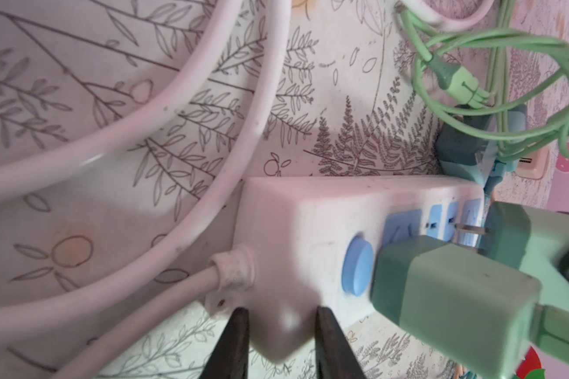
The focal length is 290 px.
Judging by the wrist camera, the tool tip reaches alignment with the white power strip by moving up.
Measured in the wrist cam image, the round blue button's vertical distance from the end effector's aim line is 1 centimeter up.
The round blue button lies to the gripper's right.
